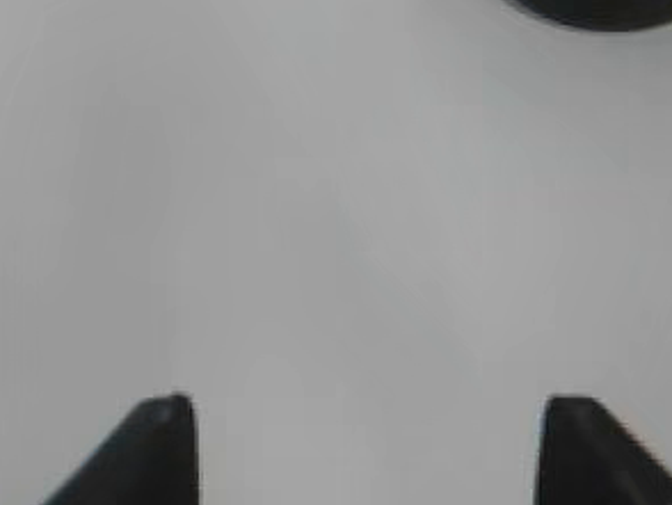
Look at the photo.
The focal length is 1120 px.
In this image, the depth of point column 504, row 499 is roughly 292 millimeters.
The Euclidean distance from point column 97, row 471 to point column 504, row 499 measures 207 millimeters.
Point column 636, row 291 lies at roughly 324 millimeters from the camera.
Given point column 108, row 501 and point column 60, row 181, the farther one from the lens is point column 60, row 181.
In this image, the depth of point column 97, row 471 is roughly 101 millimeters.
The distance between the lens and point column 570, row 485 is 103 millimeters.
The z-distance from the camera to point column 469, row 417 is 306 millimeters.
